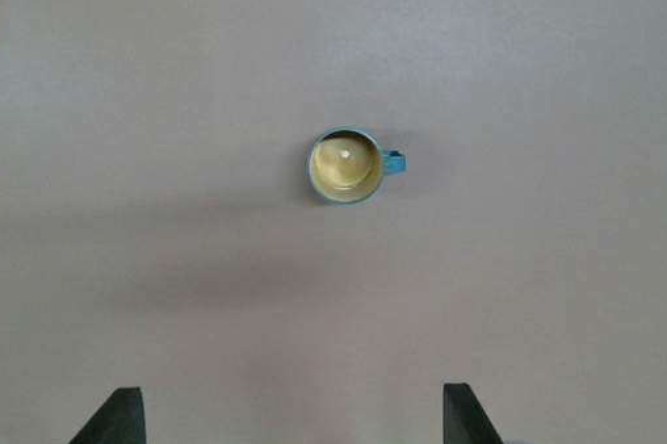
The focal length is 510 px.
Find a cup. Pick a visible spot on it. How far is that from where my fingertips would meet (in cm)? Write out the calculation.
Where the fingertips would meet: at (294, 394), depth ≈ 16.4 cm
Cup: at (348, 164), depth ≈ 62.5 cm
Ahead = object depth − fingertip depth = 62.5 − 16.4 = 46.1 cm
Right of the fingertips ≈ 3.7 cm
Down from the fingertips ≈ -11.5 cm
Straight-line distance = √(ahead² + right² + down²) = √(46.1² + 3.7² + (-11.5)²) = 47.7 cm
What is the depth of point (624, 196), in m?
0.62
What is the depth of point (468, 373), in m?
0.68
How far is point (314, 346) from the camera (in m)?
0.68
